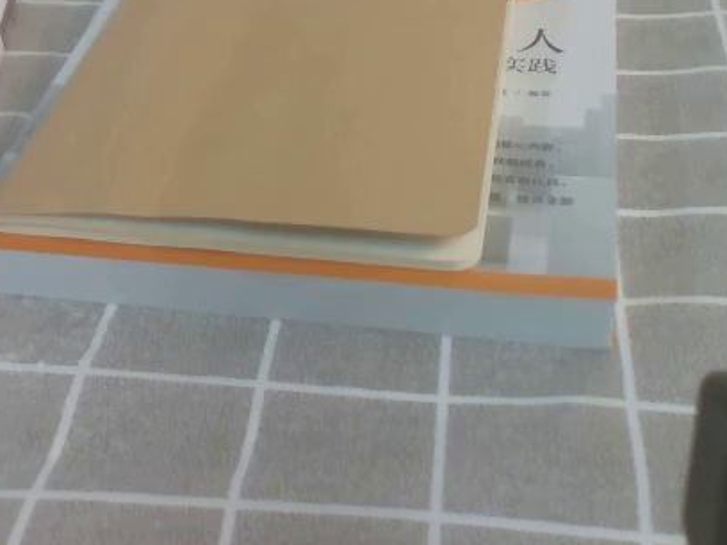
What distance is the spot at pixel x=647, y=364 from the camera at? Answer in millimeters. 284 mm
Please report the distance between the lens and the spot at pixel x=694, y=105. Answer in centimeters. 36.8 cm
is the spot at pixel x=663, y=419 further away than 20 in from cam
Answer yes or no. No
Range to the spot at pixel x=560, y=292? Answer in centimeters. 28.1 cm
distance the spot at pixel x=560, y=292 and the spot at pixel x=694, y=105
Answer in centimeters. 12.3 cm
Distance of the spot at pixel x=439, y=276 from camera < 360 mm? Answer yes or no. Yes
